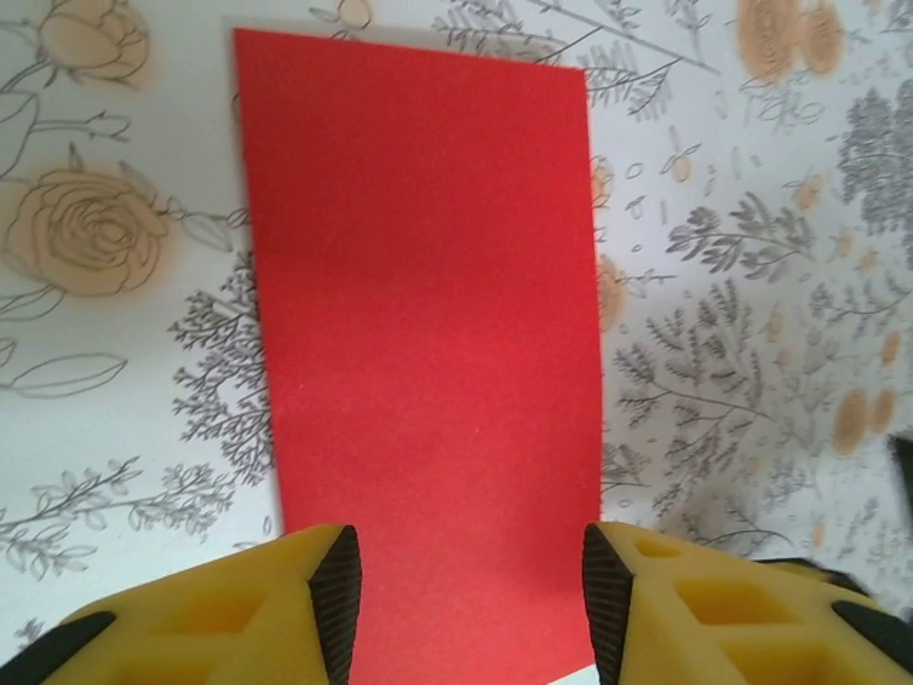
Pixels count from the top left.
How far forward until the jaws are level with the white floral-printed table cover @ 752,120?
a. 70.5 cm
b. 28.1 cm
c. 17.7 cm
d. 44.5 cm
c
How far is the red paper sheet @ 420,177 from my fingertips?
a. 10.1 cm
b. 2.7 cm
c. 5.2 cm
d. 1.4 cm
a
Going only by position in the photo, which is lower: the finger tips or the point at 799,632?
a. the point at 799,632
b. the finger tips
a
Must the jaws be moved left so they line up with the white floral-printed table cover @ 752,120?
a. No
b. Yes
a
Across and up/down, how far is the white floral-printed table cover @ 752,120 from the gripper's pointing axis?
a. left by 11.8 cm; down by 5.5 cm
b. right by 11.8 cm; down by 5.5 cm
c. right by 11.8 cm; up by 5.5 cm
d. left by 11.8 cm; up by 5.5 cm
c
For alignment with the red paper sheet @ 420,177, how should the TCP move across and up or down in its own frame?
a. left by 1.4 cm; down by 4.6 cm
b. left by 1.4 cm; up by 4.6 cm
b
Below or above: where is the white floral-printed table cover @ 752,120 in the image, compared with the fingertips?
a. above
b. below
a
